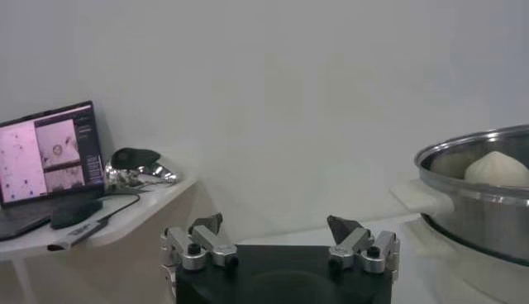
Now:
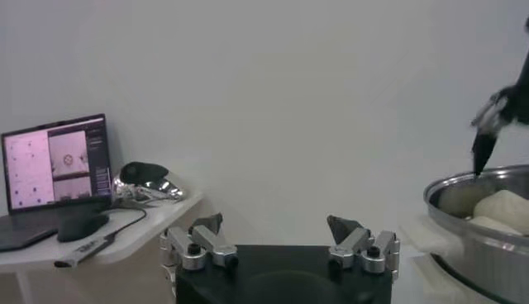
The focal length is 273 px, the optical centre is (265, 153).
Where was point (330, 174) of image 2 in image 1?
[323, 150]
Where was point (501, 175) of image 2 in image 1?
[491, 138]
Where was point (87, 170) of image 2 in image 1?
[78, 159]
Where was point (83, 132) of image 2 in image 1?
[71, 121]
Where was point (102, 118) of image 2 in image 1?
[90, 105]
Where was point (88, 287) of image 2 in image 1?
[89, 276]
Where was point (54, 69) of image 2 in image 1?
[36, 57]
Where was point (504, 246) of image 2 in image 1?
[494, 199]
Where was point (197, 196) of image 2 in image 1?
[192, 179]
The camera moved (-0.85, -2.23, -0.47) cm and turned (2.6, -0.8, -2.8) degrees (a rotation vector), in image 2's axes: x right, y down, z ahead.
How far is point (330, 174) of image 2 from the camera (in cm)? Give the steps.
Match in image 1: (323, 150)
Lens distortion: small
Corrected for the turn = (323, 150) rotated by (-2.6, 0.8, 2.8) degrees = (327, 165)
Shift in y = 165 - 174 = -9 px, too small to triangulate
Depth ≈ 69.5 cm
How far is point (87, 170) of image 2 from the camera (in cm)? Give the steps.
Match in image 1: (78, 159)
Lens distortion: small
Corrected for the turn = (78, 159) rotated by (-2.6, 0.8, 2.8) degrees = (83, 162)
Shift in y = 162 - 170 = -8 px, too small to triangulate
Depth ≈ 76.1 cm
